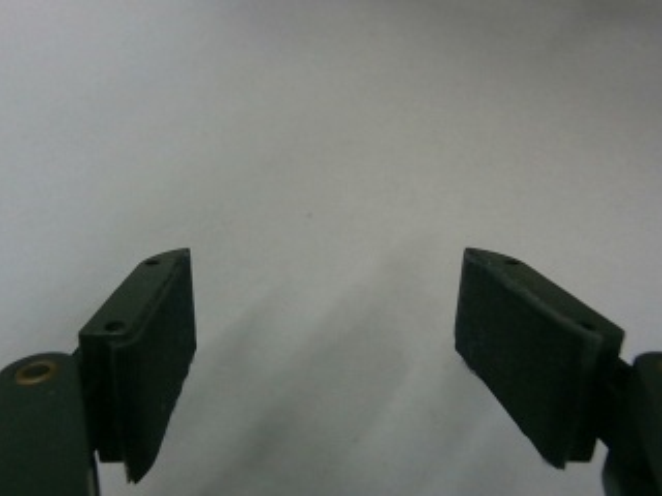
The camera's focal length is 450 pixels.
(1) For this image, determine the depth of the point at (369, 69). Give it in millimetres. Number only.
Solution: 177
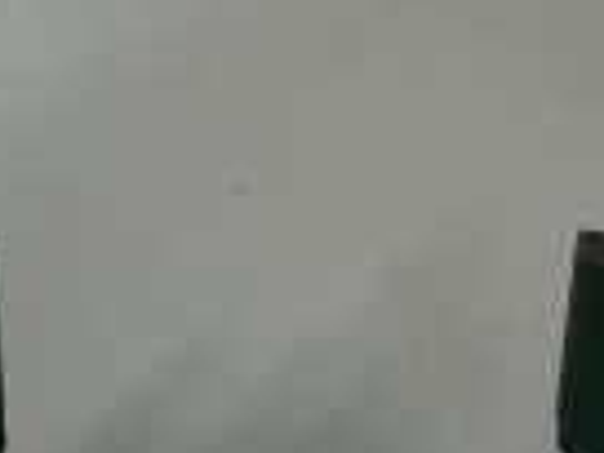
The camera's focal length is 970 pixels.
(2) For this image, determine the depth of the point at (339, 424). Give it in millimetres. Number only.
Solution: 130
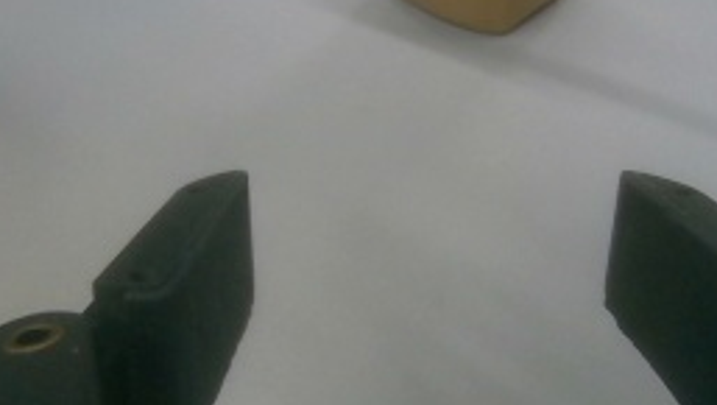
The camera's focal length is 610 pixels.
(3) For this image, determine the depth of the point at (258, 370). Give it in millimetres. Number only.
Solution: 170
